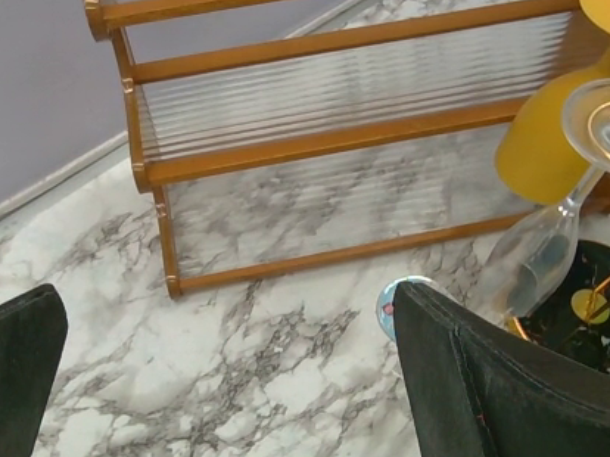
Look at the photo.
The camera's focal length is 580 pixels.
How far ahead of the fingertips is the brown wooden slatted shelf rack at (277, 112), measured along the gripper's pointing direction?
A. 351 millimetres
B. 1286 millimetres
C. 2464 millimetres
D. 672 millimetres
A.
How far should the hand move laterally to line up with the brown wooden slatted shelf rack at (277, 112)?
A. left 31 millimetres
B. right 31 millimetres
B.
